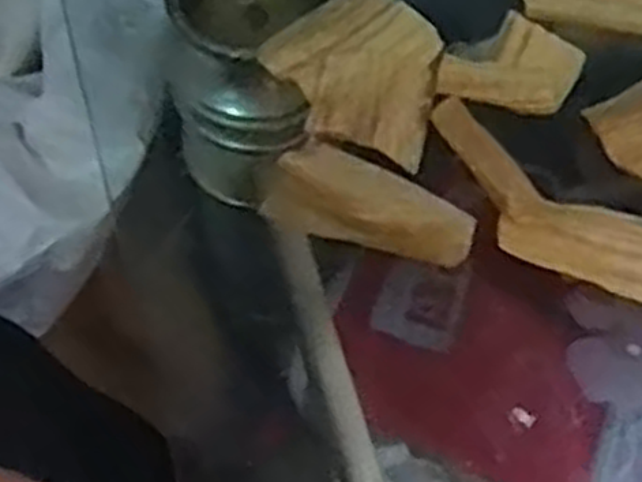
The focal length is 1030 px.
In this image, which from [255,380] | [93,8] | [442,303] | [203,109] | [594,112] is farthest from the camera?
[255,380]

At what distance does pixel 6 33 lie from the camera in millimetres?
614

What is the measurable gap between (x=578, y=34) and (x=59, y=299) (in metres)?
0.277

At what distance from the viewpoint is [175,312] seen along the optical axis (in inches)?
25.00

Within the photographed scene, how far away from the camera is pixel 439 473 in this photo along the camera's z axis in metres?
0.558

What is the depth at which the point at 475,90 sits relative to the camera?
0.389m

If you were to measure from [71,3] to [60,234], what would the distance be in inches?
4.69

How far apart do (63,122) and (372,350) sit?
23.1 cm

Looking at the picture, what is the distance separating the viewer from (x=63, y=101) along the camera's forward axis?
0.503 m

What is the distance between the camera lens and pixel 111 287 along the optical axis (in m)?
0.610

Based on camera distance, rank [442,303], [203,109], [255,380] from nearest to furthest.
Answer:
[203,109] → [442,303] → [255,380]

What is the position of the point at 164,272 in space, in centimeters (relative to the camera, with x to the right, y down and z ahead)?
(-9.4, 1.9, 61.7)

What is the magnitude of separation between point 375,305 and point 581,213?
0.264 m

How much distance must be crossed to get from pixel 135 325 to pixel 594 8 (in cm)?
34.5

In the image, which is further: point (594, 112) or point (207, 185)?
point (207, 185)

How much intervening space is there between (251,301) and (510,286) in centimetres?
16.0

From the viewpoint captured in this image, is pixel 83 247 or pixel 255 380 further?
pixel 255 380

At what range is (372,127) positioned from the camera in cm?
38.4

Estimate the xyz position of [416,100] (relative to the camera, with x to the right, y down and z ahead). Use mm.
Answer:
(36, -53, 388)

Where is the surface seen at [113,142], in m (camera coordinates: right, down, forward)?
(-0.099, -0.047, 0.492)

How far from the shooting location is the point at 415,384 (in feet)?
2.016

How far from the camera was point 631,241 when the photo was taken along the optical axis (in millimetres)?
364

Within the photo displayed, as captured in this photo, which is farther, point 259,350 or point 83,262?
point 259,350
